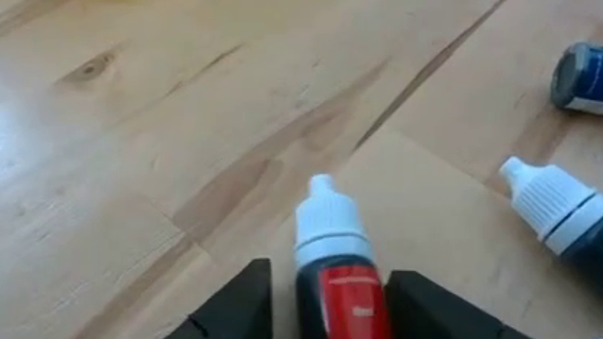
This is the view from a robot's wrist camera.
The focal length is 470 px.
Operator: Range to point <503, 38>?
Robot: 16.1cm
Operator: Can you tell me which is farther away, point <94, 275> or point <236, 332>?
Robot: point <94, 275>
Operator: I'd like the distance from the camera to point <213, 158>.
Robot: 12.9cm
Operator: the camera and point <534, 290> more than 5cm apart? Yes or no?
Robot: yes
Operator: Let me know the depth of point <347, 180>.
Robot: 12.6cm
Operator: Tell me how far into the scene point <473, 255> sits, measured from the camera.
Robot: 11.4cm
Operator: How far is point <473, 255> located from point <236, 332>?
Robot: 6.9cm
